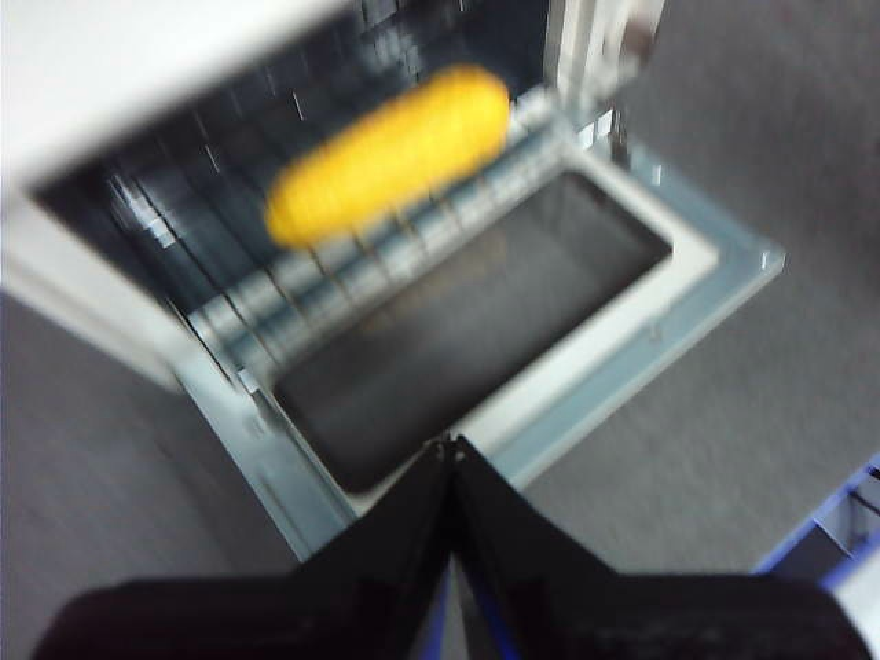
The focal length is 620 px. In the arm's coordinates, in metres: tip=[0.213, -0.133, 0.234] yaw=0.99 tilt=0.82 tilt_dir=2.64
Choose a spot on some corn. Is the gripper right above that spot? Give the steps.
Corn: pixel (392, 154)
Spot straight below the gripper: (490, 577)
Offset right in the picture ≈ -0.038 m
Offset up in the picture ≈ 0.180 m
Picture right, in the arm's axes = (cos(yaw), sin(yaw)) = (cos(0.99), sin(0.99)) = (0.549, 0.836)
Picture up, in the arm's axes = (-sin(yaw), cos(yaw)) = (-0.836, 0.549)
Move = offset right × picture right + offset up × picture up = -0.038 × (0.549, 0.836) + 0.180 × (-0.836, 0.549) = (-0.171, 0.067) m
New position = tip + move = (0.213, -0.133) + (-0.171, 0.067) = (0.042, -0.066) m
Distance to move = √((-0.171)² + 0.067²) = 0.184 m
Lined up (within 0.02 m)? 0.184 ≥ 0.02, so no
